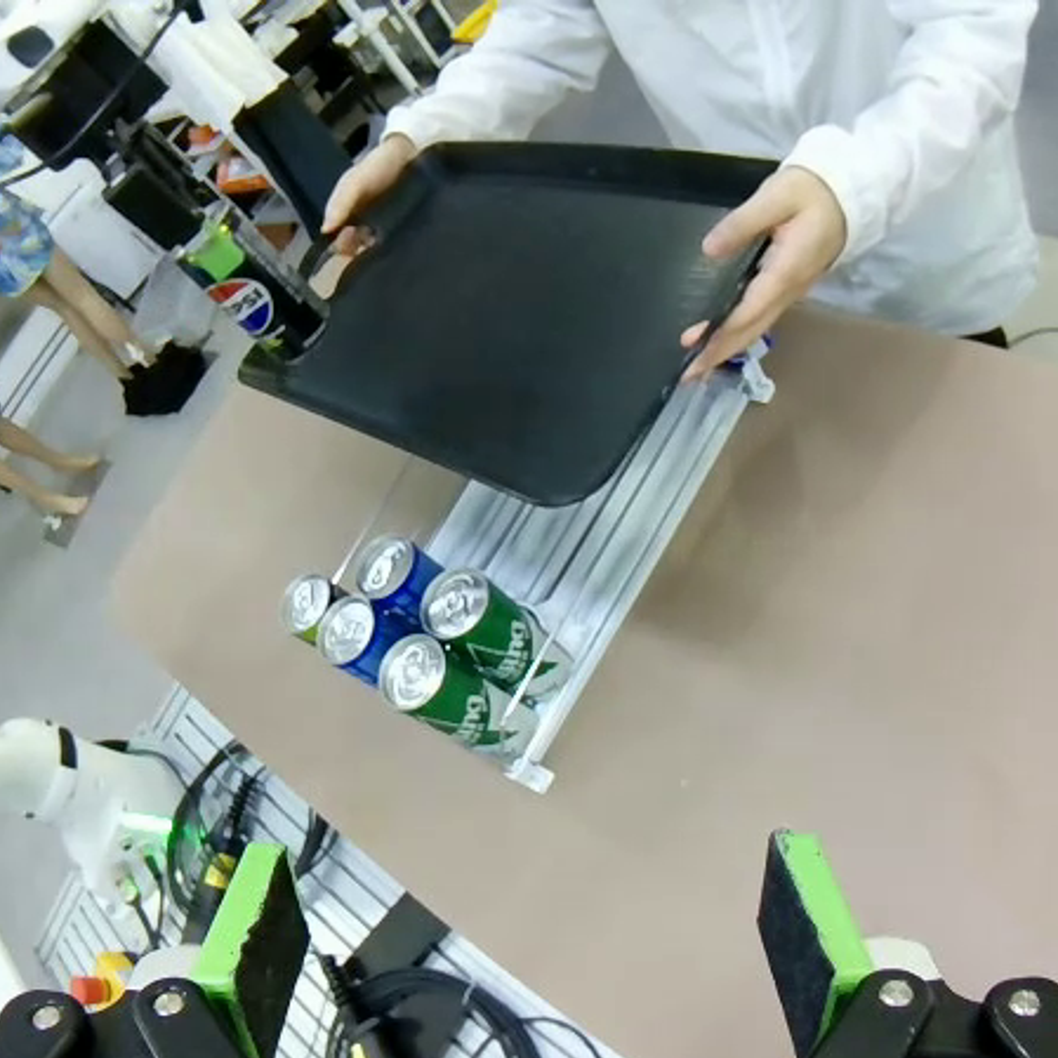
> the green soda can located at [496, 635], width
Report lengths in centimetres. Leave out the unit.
5.2
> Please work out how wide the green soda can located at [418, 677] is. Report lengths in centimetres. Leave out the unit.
4.4
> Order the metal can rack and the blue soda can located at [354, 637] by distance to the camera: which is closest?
blue soda can
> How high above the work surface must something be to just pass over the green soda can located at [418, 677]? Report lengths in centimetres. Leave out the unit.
14.6
